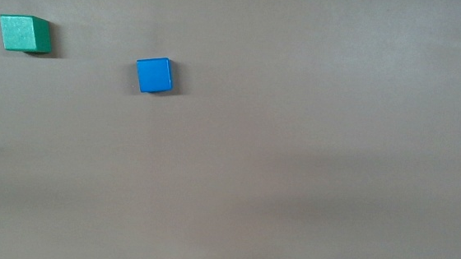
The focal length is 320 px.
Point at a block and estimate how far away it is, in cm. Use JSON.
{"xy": [25, 33], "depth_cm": 47.4}
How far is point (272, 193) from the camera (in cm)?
62.0
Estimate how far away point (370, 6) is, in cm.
52.5
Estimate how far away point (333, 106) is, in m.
0.573
